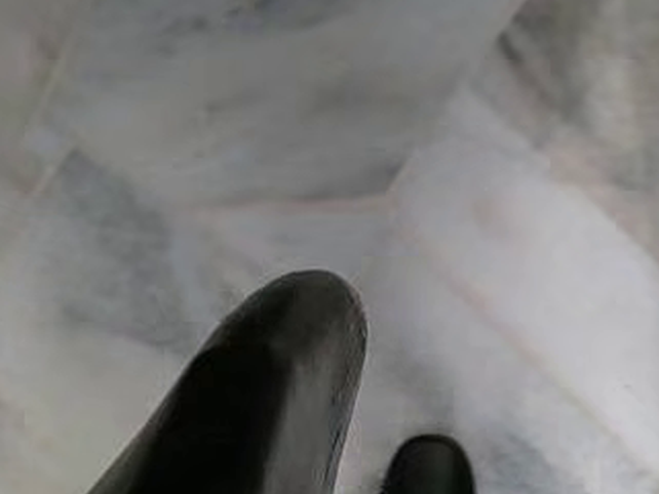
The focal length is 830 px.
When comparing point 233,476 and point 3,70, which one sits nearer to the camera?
point 233,476

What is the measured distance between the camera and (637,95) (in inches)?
24.82

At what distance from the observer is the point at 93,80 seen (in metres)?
0.718

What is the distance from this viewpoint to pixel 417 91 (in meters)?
0.664

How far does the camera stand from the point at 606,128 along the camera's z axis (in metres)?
0.632

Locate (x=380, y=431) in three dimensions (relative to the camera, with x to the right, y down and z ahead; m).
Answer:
(0.041, 0.144, 0.637)

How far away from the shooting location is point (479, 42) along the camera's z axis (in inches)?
25.97

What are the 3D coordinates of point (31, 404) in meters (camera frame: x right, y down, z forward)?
(-0.237, 0.129, 0.695)

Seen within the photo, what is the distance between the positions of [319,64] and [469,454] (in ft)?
1.089

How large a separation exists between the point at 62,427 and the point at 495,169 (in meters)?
0.403

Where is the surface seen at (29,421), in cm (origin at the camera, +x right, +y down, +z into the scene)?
(-23.8, 14.2, 69.3)

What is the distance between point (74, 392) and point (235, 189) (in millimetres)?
208

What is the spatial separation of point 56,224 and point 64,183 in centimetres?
3.4

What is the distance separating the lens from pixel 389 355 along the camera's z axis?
0.642 meters

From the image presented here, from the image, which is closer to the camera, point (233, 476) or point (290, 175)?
point (233, 476)

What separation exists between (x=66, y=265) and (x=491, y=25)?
15.54 inches

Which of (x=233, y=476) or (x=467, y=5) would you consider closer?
(x=233, y=476)

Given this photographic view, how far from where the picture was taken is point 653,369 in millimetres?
602

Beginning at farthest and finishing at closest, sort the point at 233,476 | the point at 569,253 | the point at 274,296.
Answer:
the point at 569,253, the point at 274,296, the point at 233,476

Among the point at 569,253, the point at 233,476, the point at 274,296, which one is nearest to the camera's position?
the point at 233,476

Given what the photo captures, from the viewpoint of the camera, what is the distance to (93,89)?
2.352 feet

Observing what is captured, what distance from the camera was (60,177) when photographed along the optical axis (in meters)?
0.713

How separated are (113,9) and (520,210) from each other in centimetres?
37.7
